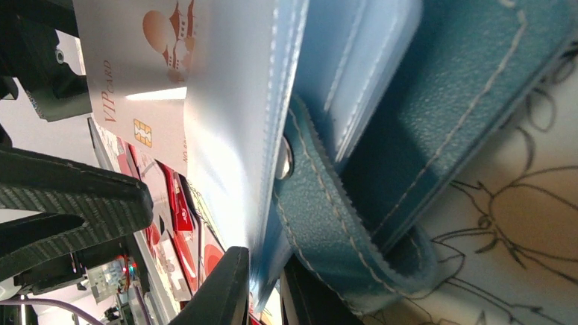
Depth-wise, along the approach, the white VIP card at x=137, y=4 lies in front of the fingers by 0.030 m.
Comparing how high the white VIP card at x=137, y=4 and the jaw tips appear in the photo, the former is higher.
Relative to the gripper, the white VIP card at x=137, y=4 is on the left.
